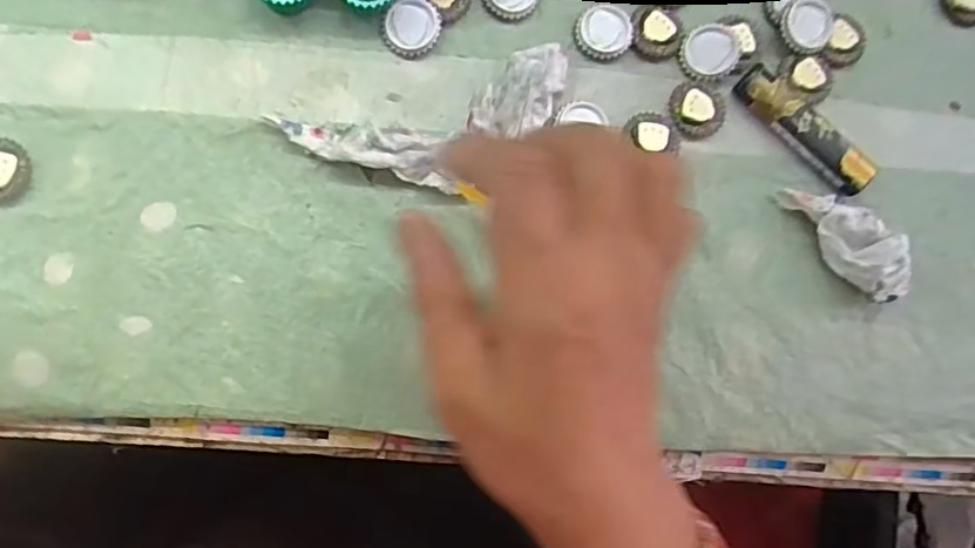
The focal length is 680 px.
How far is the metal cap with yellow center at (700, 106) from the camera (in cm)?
33.6
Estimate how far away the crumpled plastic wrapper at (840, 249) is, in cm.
32.5
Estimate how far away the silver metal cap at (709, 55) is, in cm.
33.9
